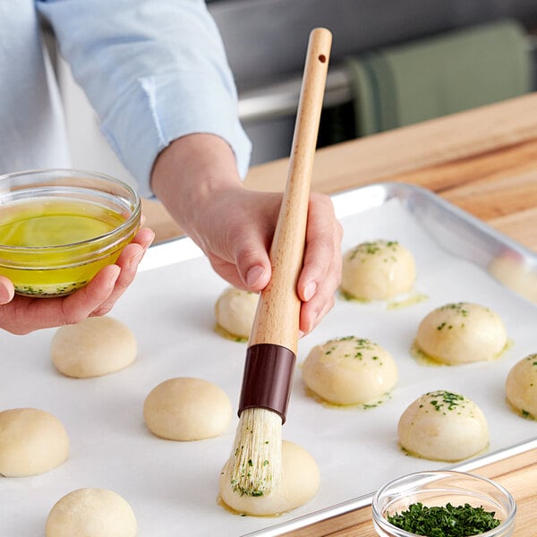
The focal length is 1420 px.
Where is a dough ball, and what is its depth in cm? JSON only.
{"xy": [287, 490], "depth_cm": 73.6}
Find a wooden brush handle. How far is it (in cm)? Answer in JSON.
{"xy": [294, 208], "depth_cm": 76.8}
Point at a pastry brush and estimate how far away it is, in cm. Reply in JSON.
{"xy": [278, 300], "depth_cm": 73.7}
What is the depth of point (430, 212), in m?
1.019
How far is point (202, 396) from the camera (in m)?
0.828
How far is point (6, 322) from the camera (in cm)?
74.0
